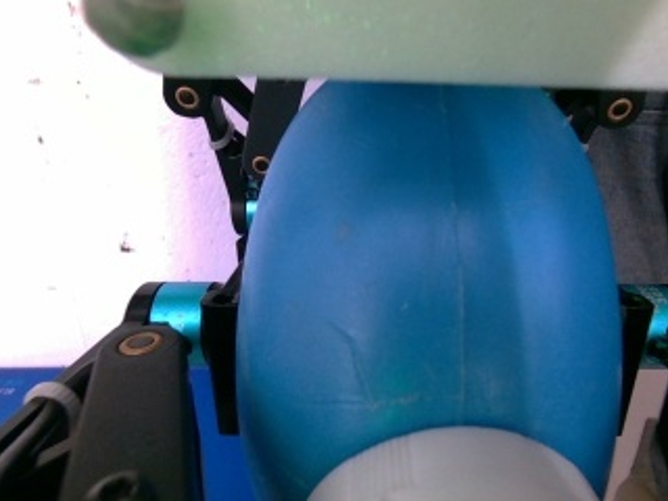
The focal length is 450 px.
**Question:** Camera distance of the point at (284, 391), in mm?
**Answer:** 55 mm

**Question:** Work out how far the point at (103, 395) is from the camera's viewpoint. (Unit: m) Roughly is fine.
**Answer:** 0.06 m

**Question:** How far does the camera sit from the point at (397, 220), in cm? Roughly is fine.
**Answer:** 5 cm

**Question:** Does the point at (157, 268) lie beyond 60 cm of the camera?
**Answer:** no

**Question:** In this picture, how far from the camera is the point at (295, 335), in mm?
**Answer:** 54 mm

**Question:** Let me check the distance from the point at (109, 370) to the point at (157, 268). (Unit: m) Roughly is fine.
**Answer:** 0.24 m

